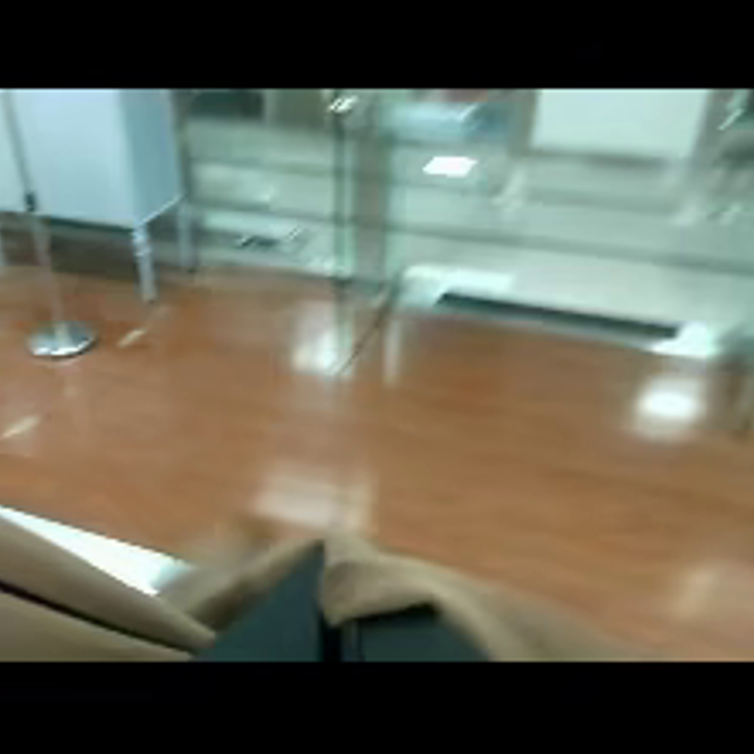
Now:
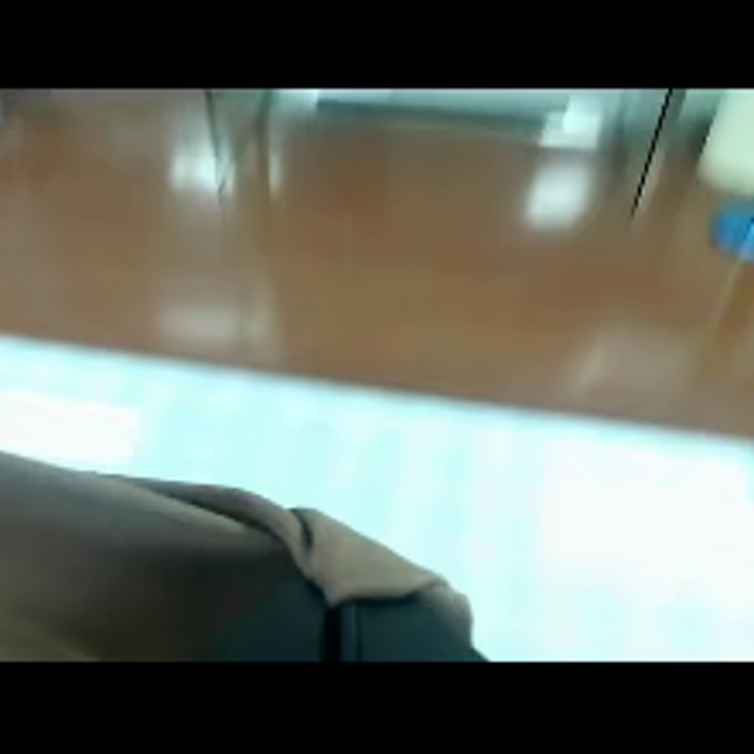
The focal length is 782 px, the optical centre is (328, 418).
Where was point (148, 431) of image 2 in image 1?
hidden
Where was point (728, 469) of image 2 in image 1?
out of view
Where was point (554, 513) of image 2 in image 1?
out of view
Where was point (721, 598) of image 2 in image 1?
out of view
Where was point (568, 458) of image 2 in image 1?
out of view
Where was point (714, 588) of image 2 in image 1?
out of view
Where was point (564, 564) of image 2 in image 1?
out of view
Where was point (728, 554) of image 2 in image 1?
out of view
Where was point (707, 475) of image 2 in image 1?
out of view
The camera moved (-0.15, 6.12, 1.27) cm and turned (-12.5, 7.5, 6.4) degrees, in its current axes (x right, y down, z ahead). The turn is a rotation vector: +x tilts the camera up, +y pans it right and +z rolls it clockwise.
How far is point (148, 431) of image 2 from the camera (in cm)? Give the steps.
Same point in image 1: hidden, so can't triangulate
Depth by eye ~ 90.7 cm
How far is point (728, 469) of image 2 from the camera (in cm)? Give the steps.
Same point in image 1: out of view, so can't triangulate
Depth by eye ~ 88.2 cm
